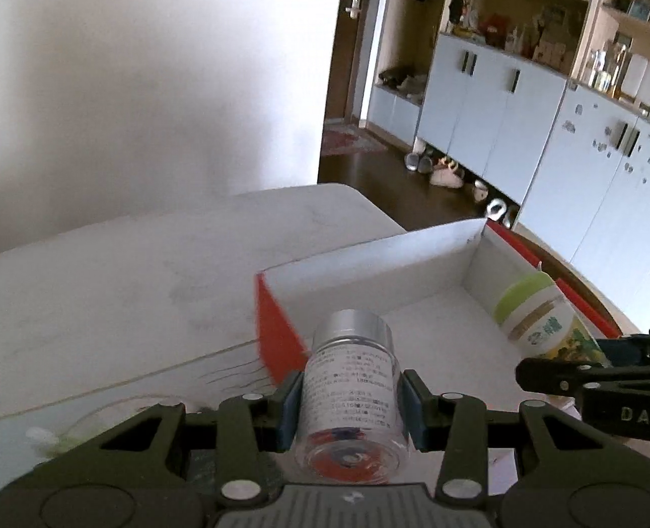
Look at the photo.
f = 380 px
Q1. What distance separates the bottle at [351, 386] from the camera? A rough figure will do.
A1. ~5 inches

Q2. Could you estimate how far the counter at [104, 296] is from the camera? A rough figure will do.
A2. ~16 inches

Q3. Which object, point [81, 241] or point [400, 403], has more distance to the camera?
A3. Point [81, 241]

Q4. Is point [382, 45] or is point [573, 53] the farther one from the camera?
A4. Point [382, 45]

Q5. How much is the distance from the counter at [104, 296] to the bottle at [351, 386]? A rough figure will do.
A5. ~15 inches

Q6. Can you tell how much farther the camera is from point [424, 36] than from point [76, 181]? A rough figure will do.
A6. ~59 inches

